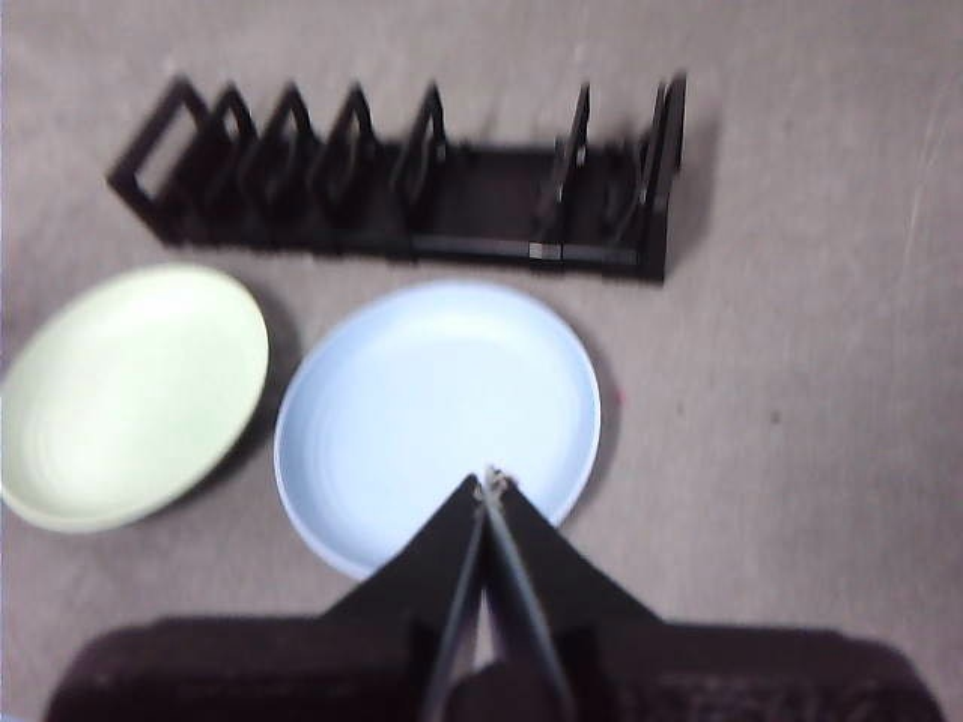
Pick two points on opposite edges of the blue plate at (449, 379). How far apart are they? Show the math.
Actual span ~ 20.2 cm
Opposite edges: (276, 463), (595, 375)
Span in the image = sqrt((595 - 276)**2 + (463 - 375)**2) = 331 px
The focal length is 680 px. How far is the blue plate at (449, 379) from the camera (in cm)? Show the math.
Distance from the camera = focal length * actual span / span in the image = 680 * 20.2 / 331 = 41.5 cm
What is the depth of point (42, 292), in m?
0.556
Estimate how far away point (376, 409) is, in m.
0.443
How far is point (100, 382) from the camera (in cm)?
49.3
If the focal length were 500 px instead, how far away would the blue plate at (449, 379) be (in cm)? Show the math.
Distance from the camera = focal length * actual span / span in the image = 500 * 20.2 / 331 = 30.5 cm
